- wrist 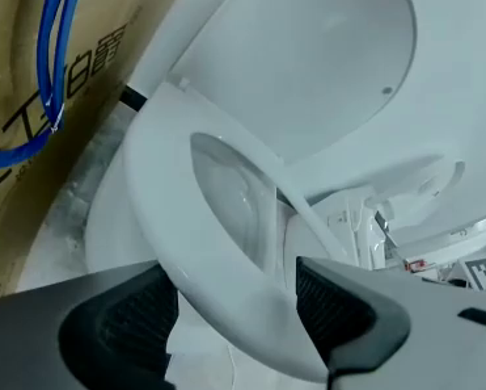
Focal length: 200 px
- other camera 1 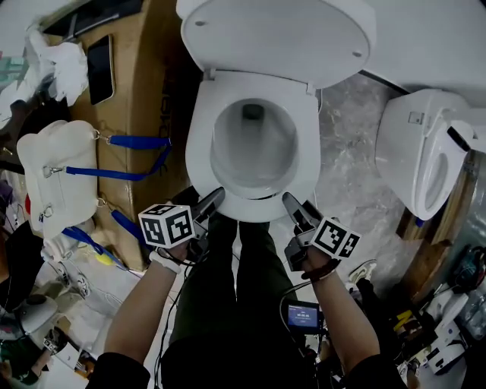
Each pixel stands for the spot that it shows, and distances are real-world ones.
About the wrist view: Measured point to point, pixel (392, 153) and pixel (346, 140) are 10.7 inches apart.
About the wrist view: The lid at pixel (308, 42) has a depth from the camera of 10.1 inches.
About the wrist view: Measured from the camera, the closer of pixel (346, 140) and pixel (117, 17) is pixel (117, 17).
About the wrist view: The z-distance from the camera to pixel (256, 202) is 17.2 inches.
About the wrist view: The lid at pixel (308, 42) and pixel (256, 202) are 13.0 inches apart.
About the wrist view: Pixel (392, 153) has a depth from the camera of 31.0 inches.
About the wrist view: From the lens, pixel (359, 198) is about 36.5 inches away.
